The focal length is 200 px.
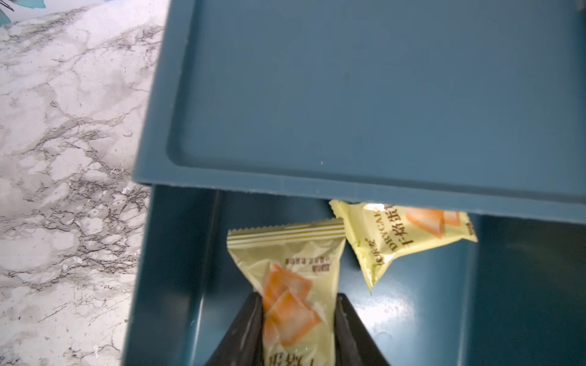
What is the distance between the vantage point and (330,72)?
0.254ft

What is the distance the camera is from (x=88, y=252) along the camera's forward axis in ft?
0.90

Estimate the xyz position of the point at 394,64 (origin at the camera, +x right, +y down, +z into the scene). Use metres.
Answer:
(0.038, -0.044, 0.079)

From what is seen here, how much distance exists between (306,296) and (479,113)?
0.09 metres

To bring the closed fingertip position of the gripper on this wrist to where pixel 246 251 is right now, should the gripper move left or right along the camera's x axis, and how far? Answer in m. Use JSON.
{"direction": "left", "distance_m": 0.023}

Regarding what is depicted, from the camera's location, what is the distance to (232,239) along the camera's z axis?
99 millimetres

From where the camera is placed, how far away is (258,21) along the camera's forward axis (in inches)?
3.15

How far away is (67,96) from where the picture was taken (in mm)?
309

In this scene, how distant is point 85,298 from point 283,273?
1.106 feet

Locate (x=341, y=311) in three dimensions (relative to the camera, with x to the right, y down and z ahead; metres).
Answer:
(0.018, 0.047, 0.082)

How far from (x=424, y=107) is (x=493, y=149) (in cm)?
2.7

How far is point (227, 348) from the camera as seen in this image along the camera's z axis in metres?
0.07

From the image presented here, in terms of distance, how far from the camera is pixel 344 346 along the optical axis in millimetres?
72

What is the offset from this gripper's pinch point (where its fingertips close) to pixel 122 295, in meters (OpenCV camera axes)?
(-0.226, 0.083, 0.172)

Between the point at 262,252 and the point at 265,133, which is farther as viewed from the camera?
the point at 262,252

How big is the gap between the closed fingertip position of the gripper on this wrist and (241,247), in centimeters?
3.5

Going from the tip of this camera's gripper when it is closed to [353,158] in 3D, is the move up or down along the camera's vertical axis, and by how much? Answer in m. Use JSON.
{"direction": "up", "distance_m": 0.060}

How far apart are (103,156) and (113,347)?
239 millimetres

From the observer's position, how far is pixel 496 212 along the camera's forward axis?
0.07 m

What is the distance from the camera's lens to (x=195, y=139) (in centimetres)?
7.2

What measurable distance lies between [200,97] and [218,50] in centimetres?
1.9

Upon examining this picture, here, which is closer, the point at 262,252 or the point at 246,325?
the point at 246,325

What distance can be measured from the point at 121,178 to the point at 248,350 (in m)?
0.33

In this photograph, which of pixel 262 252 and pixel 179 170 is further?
pixel 262 252

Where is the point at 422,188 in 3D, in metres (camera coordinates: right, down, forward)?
(0.044, 0.000, 0.070)
